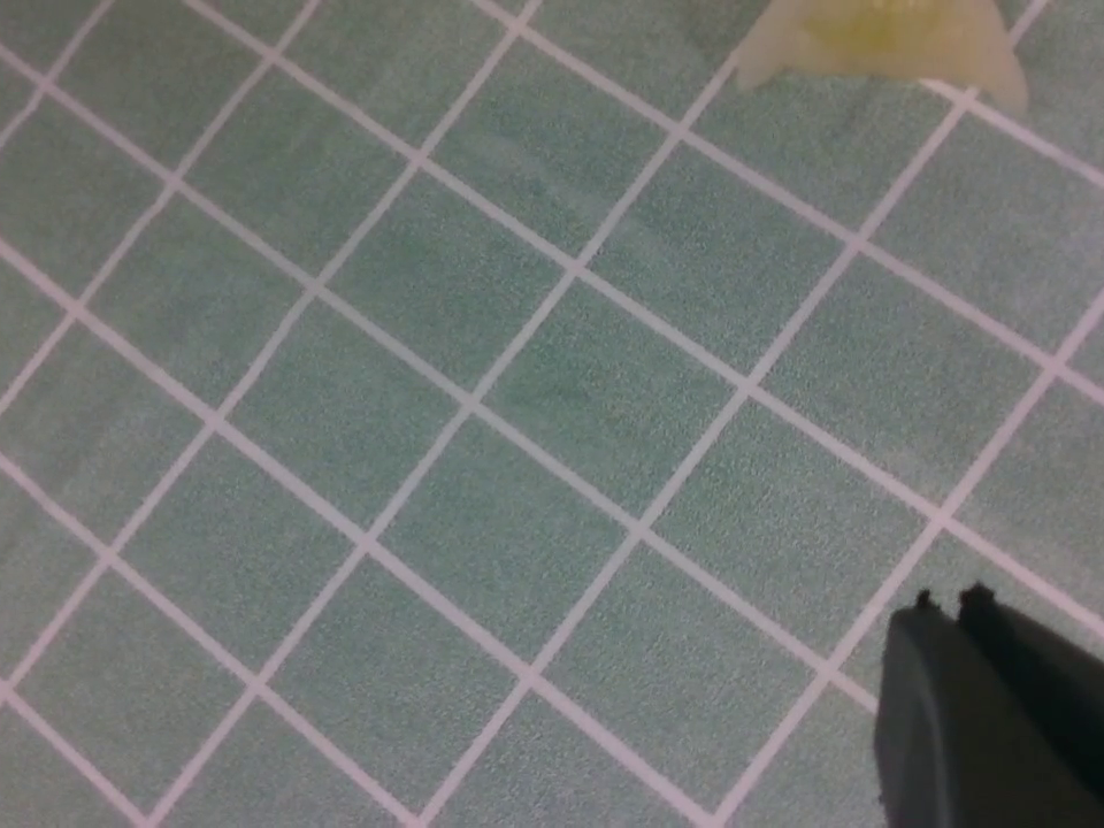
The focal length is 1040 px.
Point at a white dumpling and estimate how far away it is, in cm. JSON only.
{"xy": [894, 38], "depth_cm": 22.7}
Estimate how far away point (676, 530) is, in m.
0.225
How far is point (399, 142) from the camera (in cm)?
25.1
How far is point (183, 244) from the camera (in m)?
0.256
